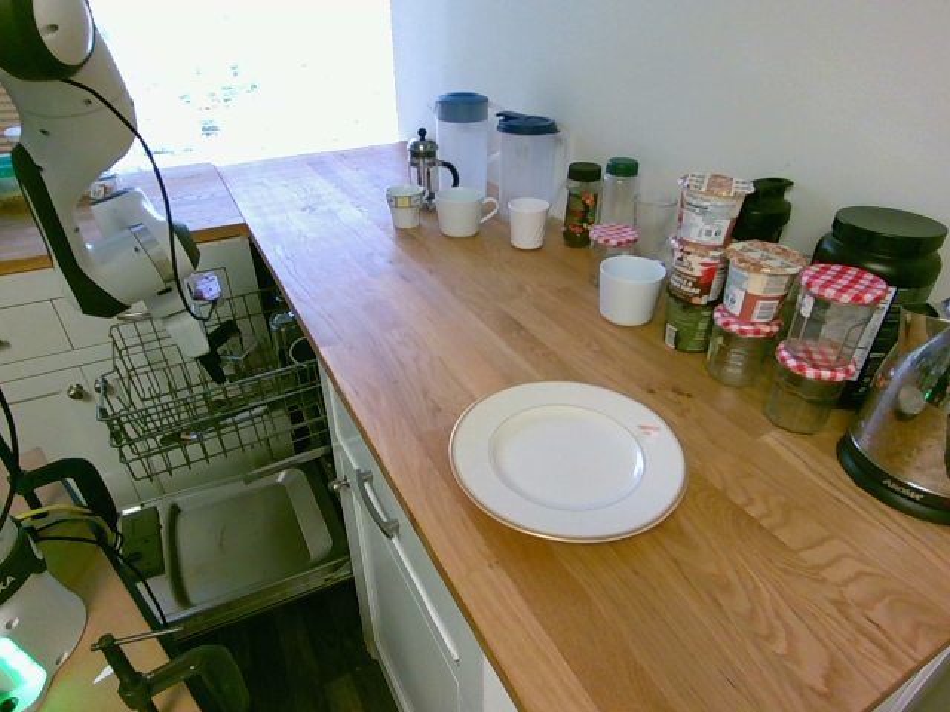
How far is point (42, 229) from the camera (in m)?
0.68
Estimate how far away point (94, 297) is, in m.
0.76
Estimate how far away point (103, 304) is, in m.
0.77
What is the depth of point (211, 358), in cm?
99.8
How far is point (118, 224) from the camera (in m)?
0.83
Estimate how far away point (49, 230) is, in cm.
68.4
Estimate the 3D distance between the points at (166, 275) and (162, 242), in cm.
4.6
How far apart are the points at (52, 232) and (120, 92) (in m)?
0.19
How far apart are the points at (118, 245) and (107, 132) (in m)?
0.19
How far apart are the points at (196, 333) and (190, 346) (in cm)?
2.4
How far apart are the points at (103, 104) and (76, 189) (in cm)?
11.2
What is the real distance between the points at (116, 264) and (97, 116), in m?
0.22
